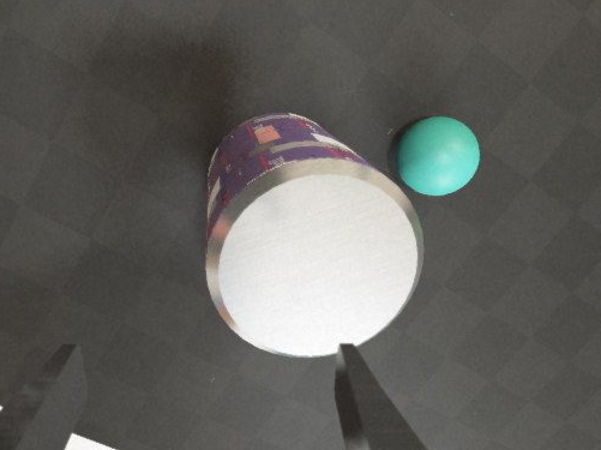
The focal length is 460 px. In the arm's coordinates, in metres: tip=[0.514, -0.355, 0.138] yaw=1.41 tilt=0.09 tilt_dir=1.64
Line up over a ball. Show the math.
Ball: pixel (437, 156)
Going straight down, the gripper lands at: (210, 264)
Error right in the picture ≈ 0.107 m
Error up in the picture ≈ 0.017 m
Picture right, in the arm's axes = (cos(yaw), sin(yaw)) = (cos(1.41), sin(1.41)) = (0.160, 0.987)
Picture up, in the arm's axes = (-sin(yaw), cos(yaw)) = (-0.987, 0.160)
Move = error right · picture right + error up · picture up = 0.107 · (0.160, 0.987) + 0.017 · (-0.987, 0.160) = (0.000, 0.108) m
Goal = tip + move = (0.514, -0.355) + (0.000, 0.108) = (0.514, -0.247) m
Distance to move = √(0.000² + 0.108²) = 0.108 m
Lined up already (within 0.02 m)? 0.108 ≥ 0.02, so no
